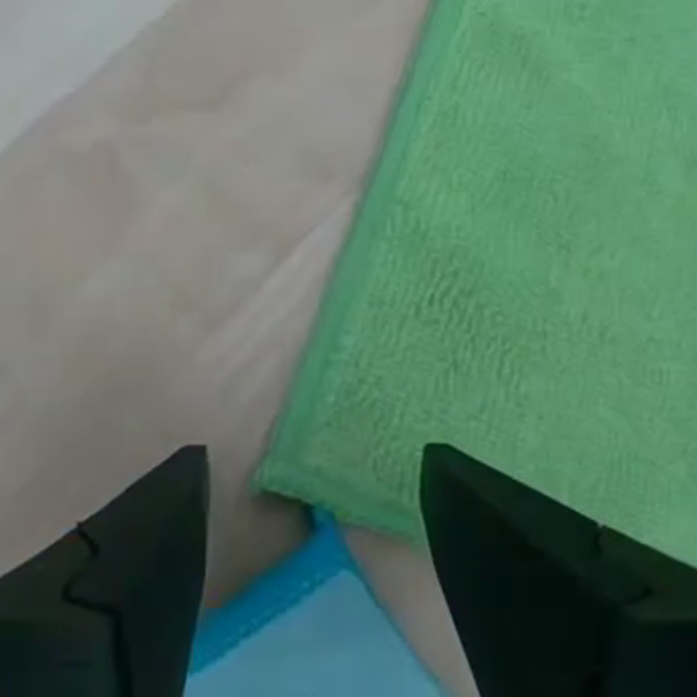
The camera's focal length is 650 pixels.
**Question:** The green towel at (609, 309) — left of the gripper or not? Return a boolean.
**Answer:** False

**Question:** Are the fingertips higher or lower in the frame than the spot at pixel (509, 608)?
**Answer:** Higher

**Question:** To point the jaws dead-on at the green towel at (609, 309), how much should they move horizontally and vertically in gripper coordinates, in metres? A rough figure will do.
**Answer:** right 0.06, up 0.02

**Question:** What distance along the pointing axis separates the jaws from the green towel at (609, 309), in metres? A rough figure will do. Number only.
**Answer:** 0.03

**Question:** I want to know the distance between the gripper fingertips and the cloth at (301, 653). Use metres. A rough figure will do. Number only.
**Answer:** 0.03

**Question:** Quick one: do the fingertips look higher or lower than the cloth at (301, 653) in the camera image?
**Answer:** Higher

